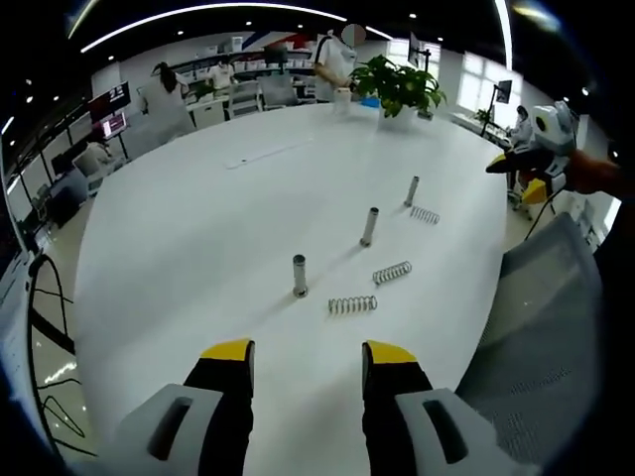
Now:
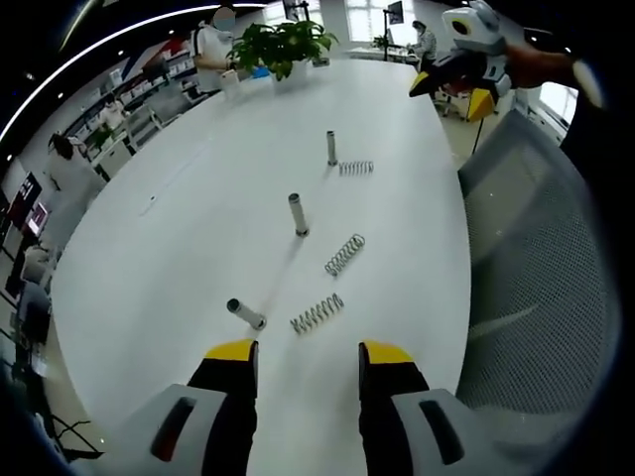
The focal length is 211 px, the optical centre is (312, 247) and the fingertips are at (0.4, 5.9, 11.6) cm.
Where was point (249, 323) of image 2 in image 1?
[293, 288]
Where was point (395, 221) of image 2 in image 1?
[439, 268]
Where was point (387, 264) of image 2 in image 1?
[421, 295]
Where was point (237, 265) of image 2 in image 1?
[302, 243]
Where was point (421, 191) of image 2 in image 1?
[467, 255]
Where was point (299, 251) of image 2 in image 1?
[356, 255]
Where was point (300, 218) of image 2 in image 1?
[370, 230]
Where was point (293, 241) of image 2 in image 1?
[354, 246]
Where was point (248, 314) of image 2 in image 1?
[303, 276]
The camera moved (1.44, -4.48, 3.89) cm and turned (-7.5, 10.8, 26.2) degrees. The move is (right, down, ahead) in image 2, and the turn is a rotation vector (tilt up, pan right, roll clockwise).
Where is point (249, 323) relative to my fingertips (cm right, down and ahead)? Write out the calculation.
Same point in image 1: (293, 288)
Lens distortion: too large to triangulate
Depth ≈ 18.1 cm
Right of the camera ≈ -5.8 cm
Down from the camera ≈ 7.1 cm
Offset = (right, down, depth) - fingertips = (-5.8, 7.1, 18.1) - (0.4, 5.9, 11.6) = (-6.2, 1.2, 6.5) cm
If I closed now, would that point be between the fingertips? no
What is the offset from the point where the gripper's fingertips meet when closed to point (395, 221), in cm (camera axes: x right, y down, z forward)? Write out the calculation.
Same point in image 1: (439, 268)
Lens distortion: too large to triangulate
Depth ≈ 24.4 cm
Right of the camera ≈ 10.3 cm
Down from the camera ≈ -3.1 cm
Offset = (right, down, depth) - fingertips = (10.3, -3.1, 24.4) - (0.4, 5.9, 11.6) = (9.9, -9.0, 12.8) cm
If I closed now, would that point be between the fingertips? no
